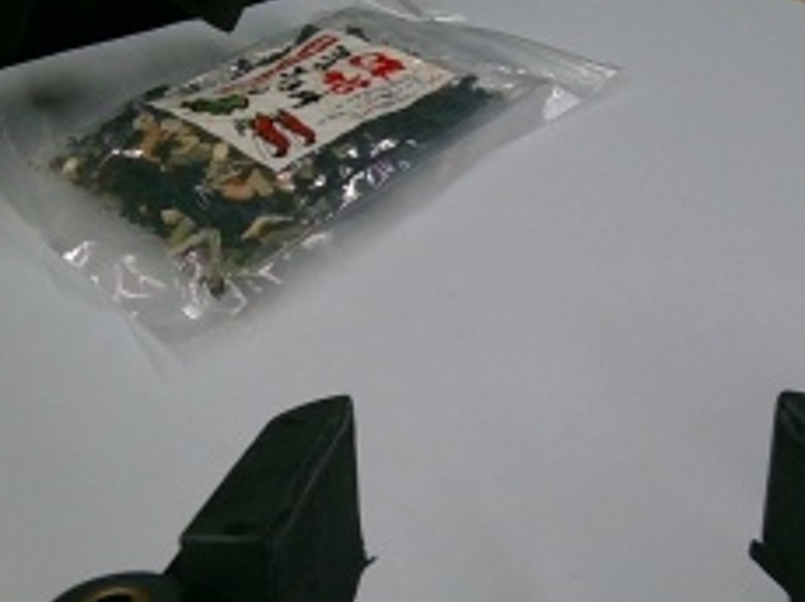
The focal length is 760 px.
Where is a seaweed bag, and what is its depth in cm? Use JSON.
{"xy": [218, 176], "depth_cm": 32.6}
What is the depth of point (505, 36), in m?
0.441
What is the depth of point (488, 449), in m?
0.246
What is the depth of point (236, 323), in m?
0.295
